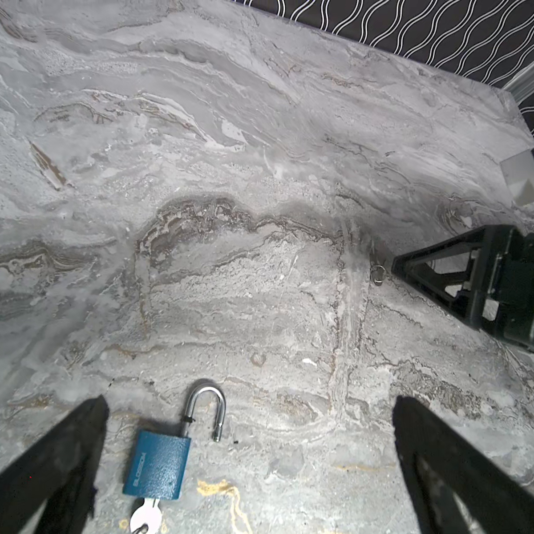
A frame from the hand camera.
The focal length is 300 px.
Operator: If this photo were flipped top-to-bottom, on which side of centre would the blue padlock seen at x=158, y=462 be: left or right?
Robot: left
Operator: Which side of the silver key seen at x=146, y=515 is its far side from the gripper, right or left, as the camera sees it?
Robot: left
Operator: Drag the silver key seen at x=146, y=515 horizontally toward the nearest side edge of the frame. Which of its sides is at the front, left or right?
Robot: left
